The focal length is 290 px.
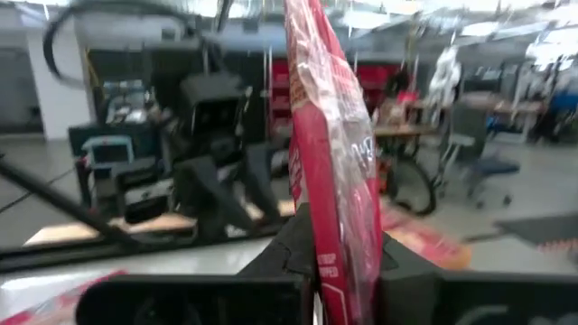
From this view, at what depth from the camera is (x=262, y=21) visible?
4267 mm

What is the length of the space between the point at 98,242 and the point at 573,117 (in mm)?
6512

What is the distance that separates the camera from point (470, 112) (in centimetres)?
311.6

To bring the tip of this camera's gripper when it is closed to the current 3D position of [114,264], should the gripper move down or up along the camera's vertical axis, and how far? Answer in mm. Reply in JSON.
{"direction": "down", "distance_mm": 152}

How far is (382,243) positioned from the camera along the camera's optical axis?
0.235 feet

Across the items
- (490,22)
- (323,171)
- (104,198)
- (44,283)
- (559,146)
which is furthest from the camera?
(559,146)

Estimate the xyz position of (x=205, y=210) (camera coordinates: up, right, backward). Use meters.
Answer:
(-0.041, -0.075, -0.256)

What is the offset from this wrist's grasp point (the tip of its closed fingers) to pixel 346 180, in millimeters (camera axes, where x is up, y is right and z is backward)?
(15, 2, 44)

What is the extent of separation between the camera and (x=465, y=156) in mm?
3103

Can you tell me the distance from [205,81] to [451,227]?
2703 millimetres

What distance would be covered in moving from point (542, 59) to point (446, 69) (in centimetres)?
279.1

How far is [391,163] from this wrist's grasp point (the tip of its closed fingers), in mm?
3251

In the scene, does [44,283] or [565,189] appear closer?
[44,283]

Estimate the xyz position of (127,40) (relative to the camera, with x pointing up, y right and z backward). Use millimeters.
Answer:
(1748, -2296, -4072)

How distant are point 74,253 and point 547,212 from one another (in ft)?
11.870

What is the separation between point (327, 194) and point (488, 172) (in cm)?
340.1

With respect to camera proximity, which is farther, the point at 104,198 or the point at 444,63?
the point at 444,63

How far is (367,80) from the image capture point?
15.299 ft

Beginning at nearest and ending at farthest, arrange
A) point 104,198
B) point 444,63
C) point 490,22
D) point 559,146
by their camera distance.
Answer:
1. point 104,198
2. point 444,63
3. point 490,22
4. point 559,146

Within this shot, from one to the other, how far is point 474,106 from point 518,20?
8.700 ft

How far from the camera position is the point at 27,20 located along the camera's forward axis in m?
4.138

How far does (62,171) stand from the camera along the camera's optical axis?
3545 millimetres

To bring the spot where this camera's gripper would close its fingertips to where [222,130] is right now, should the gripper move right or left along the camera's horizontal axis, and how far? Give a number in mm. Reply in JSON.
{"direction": "left", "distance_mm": 74}

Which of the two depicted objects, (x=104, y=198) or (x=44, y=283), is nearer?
(x=44, y=283)

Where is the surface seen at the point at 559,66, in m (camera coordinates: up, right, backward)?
(1.545, 4.259, -4.563)

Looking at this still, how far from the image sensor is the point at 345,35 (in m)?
4.864

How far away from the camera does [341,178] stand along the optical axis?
0.212 ft
